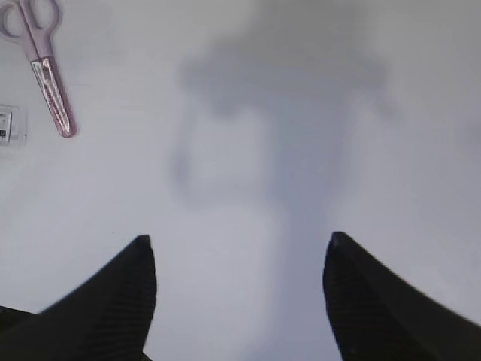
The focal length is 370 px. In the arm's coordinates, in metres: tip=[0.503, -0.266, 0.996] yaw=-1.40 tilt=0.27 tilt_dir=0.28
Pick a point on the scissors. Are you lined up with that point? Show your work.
Scissors: pixel (35, 37)
Where the gripper would land: (241, 159)
Gap right in the image ≈ -0.173 m
Gap up in the image ≈ 0.103 m
Image right, in the arm's axes = (cos(yaw), sin(yaw)) = (cos(-1.40), sin(-1.40)) = (0.170, -0.985)
Image up, in the arm's axes = (-sin(yaw), cos(yaw)) = (0.985, 0.170)
Move = gap right × image right + gap up × image up = -0.173 × (0.170, -0.985) + 0.103 × (0.985, 0.170) = (0.072, 0.188) m
Goal = tip + move = (0.503, -0.266) + (0.072, 0.188) = (0.575, -0.078) m
Length of the move = √(0.072² + 0.188²) = 0.201 m
Lined up (within 0.02 m)? 0.201 ≥ 0.02, so no
